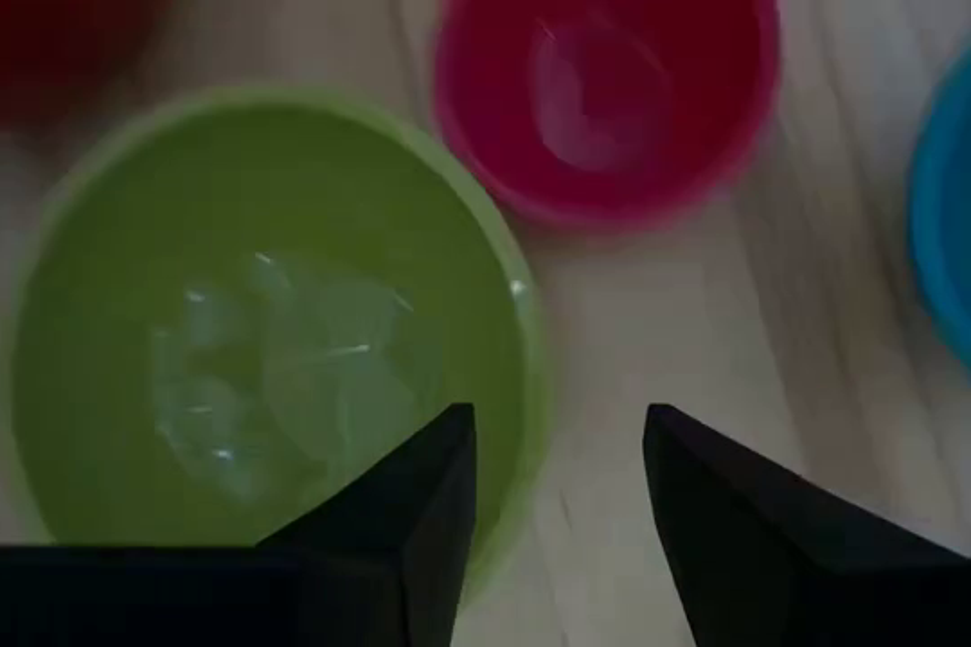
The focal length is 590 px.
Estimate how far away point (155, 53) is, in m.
0.288
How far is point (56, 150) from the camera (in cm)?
29.9
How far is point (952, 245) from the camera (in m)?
0.186
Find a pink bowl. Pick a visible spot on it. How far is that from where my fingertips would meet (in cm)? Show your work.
Where the fingertips would meet: pixel (560, 426), depth ≈ 10.9 cm
Pink bowl: pixel (605, 96), depth ≈ 24.1 cm
Forward = object depth - fingertip depth = 24.1 - 10.9 = 13.2 cm
Right of the fingertips ≈ 3.1 cm
Down from the fingertips ≈ -11.4 cm
Straight-line distance = sqrt(forward^2 + right^2 + down^2) = sqrt(13.2^2 + 3.1^2 + (-11.4)^2) = 17.7 cm
